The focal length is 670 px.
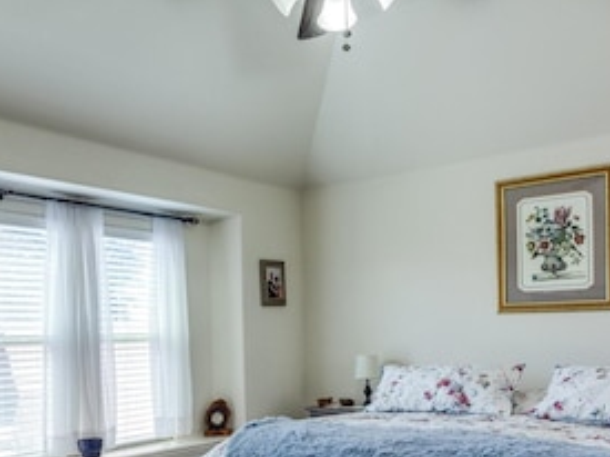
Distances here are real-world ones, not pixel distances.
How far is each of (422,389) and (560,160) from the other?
161 cm

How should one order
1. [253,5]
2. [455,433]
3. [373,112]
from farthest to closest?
[373,112] → [253,5] → [455,433]

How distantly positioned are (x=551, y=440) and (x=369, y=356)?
1967mm

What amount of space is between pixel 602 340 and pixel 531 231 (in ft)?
2.52

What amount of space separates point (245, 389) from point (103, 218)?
1.53 metres

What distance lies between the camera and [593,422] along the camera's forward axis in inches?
133

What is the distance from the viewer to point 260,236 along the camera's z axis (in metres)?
4.93

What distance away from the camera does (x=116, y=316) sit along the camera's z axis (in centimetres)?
419

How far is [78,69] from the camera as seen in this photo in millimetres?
3390

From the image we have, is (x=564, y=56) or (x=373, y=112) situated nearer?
(x=564, y=56)

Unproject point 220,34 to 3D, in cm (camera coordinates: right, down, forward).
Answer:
(-47, -101, 373)

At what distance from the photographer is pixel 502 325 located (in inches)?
171

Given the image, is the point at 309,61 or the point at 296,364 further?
the point at 296,364

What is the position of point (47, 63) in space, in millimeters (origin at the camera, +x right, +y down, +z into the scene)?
(-1248, -782, 3267)

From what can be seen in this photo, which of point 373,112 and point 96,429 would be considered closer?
point 96,429

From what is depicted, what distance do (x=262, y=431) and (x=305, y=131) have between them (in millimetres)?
2453

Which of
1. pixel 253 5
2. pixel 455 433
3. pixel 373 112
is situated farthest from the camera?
pixel 373 112

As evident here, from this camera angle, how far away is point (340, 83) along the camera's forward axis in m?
4.52

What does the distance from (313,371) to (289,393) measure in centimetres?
28

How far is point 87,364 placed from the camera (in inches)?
152

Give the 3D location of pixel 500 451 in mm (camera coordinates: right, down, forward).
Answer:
(688, 797, 2360)

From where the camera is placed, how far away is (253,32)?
3.86m

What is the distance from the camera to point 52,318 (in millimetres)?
3749
